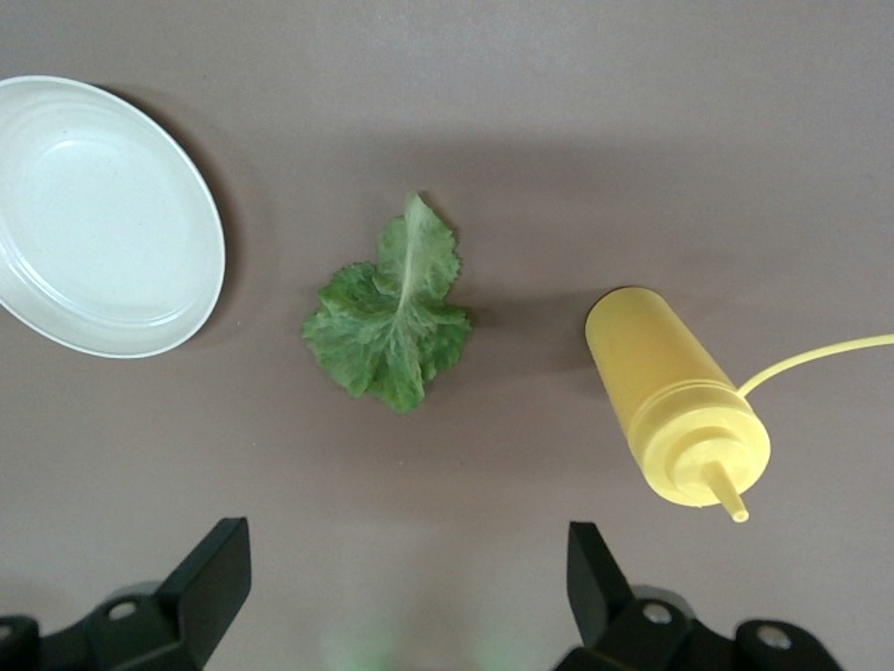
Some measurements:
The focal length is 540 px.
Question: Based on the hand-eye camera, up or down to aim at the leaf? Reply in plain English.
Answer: Up, toward the leaf.

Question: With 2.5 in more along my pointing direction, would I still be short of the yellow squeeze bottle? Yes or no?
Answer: yes

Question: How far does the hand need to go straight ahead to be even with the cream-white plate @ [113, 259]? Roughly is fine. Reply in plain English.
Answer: 10 in along the approach axis.

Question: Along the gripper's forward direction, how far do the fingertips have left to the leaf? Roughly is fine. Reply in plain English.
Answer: The leaf: 10 in.

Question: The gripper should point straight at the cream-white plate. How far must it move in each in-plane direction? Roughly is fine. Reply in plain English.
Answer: Just 9 in to the left and 4 in up.

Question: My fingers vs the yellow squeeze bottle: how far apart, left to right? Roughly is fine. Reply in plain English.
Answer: About 5 in to the right, I think.

